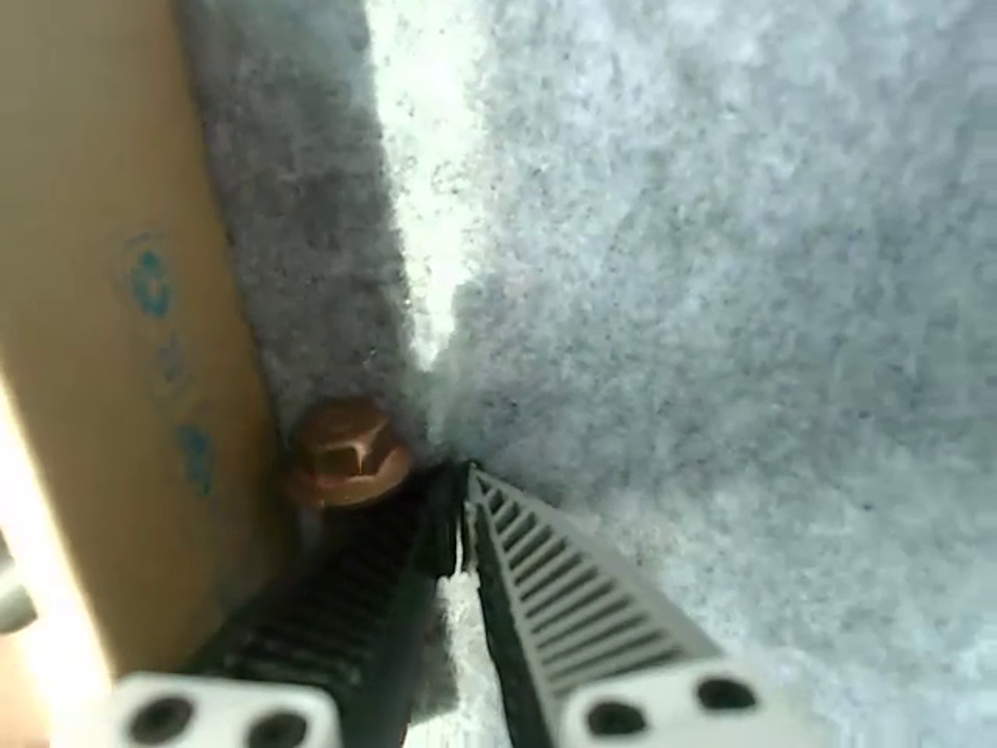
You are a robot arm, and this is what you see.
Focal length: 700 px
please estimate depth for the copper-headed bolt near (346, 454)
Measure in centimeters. The depth is 10.0 centimeters.
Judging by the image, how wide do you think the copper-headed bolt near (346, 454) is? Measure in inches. Best guess: 0.7 inches.
